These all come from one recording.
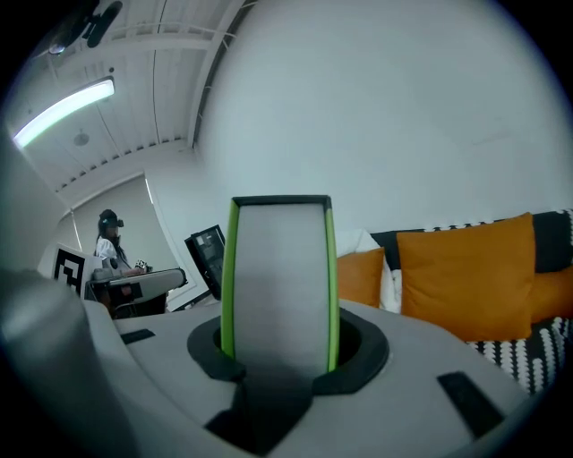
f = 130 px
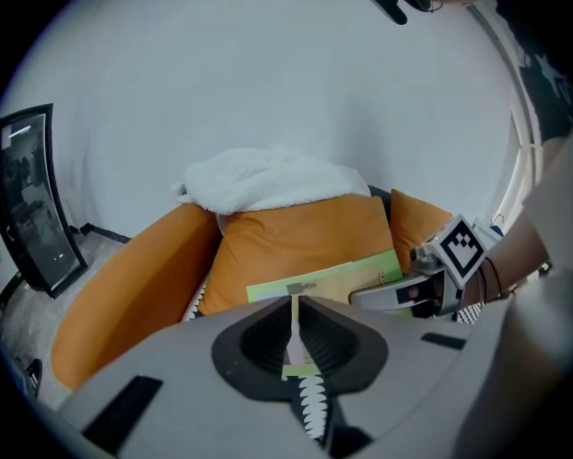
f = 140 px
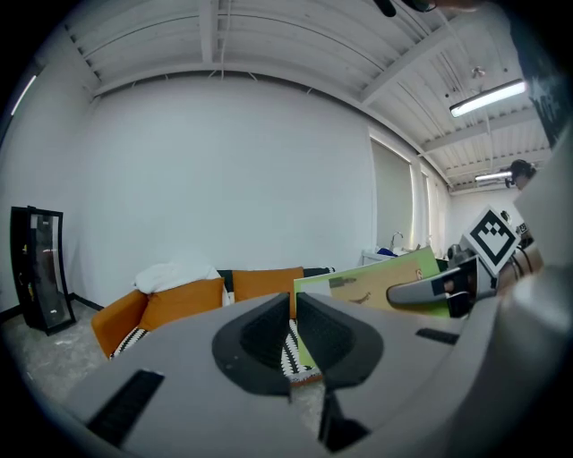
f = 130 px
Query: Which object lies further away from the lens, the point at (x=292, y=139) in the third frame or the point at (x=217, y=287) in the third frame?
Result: point at (x=292, y=139) in the third frame
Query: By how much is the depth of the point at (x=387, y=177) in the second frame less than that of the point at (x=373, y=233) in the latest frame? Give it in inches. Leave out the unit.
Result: 34.7
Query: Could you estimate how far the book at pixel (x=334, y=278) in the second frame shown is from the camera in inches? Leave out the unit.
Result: 6.9
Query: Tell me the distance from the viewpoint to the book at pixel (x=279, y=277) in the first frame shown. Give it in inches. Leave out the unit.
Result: 2.6
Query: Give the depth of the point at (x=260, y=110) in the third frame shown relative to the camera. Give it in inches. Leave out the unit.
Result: 40.6
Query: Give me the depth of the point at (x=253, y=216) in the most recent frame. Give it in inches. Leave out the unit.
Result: 40.6
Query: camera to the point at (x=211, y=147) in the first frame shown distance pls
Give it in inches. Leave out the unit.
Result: 60.3
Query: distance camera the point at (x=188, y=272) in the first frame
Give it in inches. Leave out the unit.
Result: 73.4
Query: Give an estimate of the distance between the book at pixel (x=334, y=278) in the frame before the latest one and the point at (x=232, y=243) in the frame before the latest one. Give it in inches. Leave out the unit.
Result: 7.9
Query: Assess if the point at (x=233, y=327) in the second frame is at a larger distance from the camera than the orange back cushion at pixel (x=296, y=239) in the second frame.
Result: Nope.
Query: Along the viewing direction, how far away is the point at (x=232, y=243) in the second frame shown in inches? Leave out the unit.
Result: 10.7
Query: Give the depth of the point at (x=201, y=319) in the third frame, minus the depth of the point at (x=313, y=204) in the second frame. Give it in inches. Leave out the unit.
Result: -10.7
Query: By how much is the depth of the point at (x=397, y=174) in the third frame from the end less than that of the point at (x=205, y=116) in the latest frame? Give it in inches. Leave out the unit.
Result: 18.9
